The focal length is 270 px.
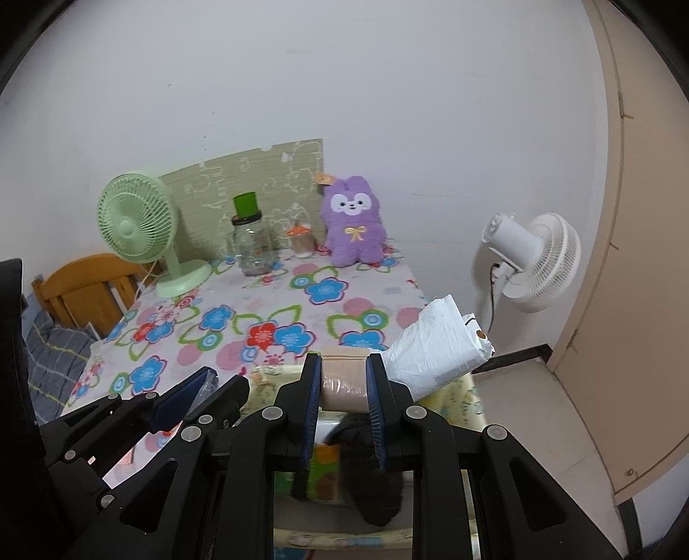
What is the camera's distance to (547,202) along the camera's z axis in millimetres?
658

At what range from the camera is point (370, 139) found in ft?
1.88

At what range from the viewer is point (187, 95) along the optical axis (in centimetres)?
45.0

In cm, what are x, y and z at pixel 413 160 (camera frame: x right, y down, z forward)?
(18.3, -34.9, 60.4)

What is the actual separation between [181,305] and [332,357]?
1.791 feet

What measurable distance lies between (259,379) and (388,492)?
0.490 feet

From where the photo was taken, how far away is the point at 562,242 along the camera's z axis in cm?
45.8

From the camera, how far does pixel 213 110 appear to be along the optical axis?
49.0cm

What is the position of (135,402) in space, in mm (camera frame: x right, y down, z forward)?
(-112, 58, 102)

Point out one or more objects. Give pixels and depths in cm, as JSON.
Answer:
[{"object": "yellow cartoon-print storage box", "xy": [461, 400], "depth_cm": 19.8}]

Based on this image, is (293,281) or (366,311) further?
(293,281)

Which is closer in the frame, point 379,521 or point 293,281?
point 379,521

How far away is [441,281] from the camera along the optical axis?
2.662 ft

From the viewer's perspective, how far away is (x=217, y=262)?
0.69 m

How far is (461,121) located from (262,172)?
541 mm

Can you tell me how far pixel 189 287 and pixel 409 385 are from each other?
2.049 feet

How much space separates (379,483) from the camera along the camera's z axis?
0.550 ft

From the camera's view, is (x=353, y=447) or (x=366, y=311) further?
(x=366, y=311)
